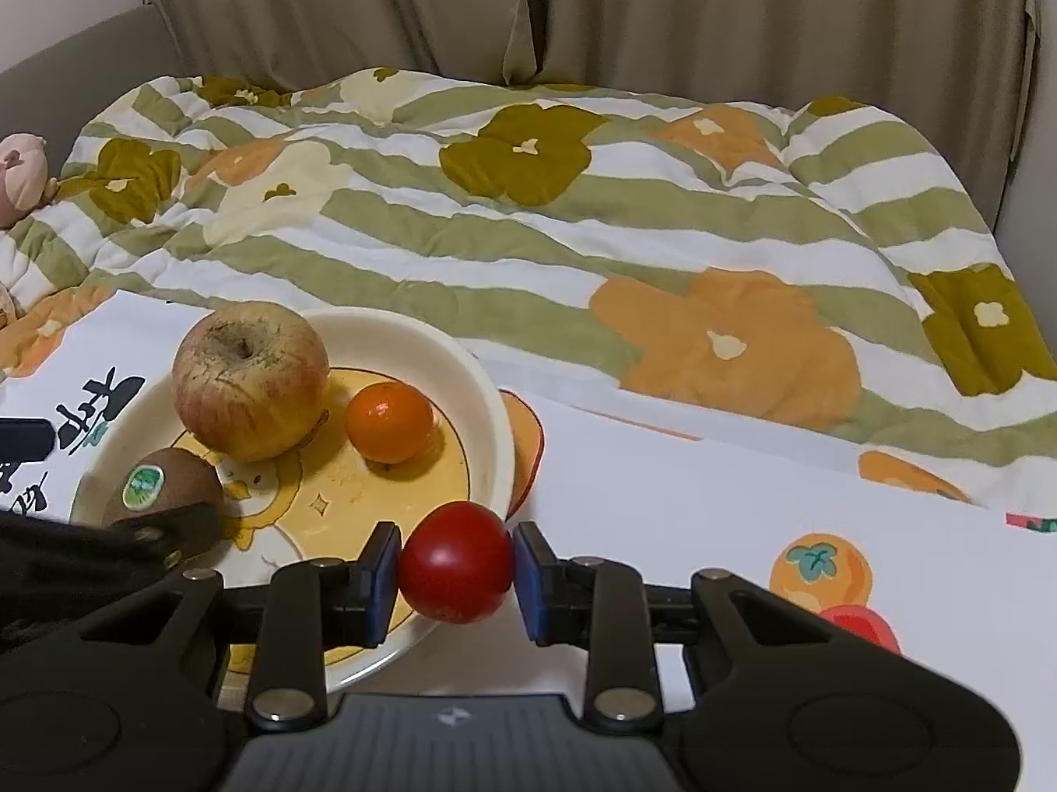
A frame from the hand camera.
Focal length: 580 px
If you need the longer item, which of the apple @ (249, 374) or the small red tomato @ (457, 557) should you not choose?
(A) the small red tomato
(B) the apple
(A)
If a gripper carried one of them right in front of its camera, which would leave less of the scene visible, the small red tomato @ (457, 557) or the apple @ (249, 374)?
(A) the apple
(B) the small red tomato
(A)
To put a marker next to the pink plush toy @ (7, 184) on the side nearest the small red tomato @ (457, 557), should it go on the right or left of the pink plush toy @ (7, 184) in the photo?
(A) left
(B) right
(B)
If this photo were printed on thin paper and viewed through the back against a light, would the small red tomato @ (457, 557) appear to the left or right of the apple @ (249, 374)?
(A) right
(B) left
(B)
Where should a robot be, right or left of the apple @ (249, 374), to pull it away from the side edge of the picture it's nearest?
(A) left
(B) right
(B)
